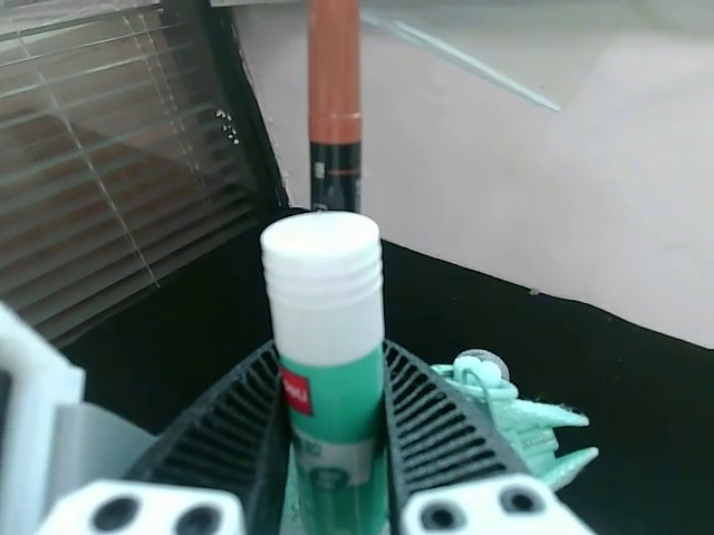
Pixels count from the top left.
So how far away from us is the glue stick at pixel (325, 302) in this picture (cm)? Round it. Just the number. Answer: 9
How far is the glue stick at pixel (325, 302) from pixel (225, 219) (cm)? Round it. Just the number. Answer: 76
Can you tell if pixel (353, 472) is closer to the camera than pixel (636, 282)? Answer yes or no. Answer: yes
From the camera, how far is pixel (672, 308) (cm)? Round it. Just the number. Answer: 46
